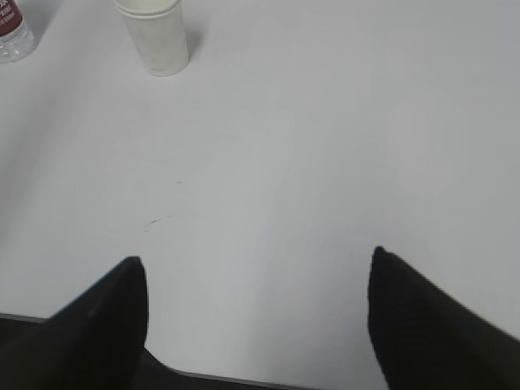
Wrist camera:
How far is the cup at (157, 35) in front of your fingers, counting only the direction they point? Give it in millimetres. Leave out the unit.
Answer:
368
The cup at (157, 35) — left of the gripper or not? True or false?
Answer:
true
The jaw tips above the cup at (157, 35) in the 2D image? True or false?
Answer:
false
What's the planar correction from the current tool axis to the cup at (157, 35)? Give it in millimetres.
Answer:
left: 96, up: 38
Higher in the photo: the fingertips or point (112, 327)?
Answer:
the fingertips
